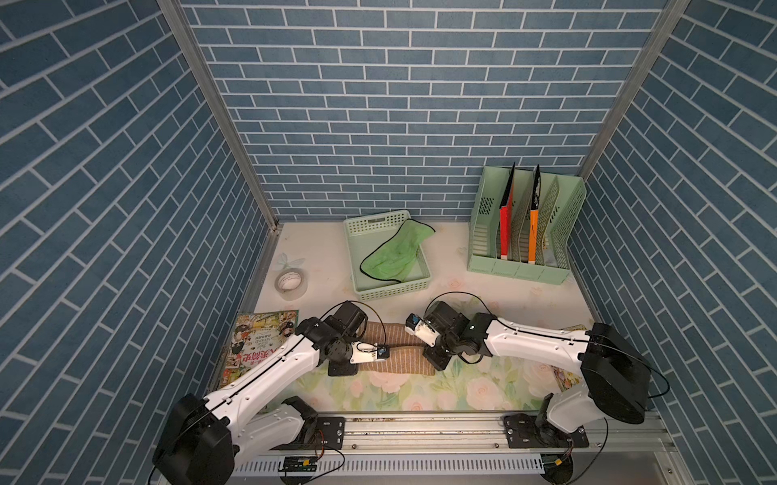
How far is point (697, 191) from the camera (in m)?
0.673
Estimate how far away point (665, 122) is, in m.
0.757
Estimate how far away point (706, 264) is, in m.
0.652
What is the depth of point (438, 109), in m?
0.894
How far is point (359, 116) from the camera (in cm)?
92.0
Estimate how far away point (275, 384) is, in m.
0.482
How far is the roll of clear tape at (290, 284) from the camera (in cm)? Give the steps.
True size ≈ 11.6 cm
Opposite edges: (274, 284), (307, 284)
Apparent size = 307 - 274 = 33 px
Focal length ≈ 300 px
Distance from the camera = focal length × true size / apparent size = 300 × 11.6 / 33 = 105.5 cm
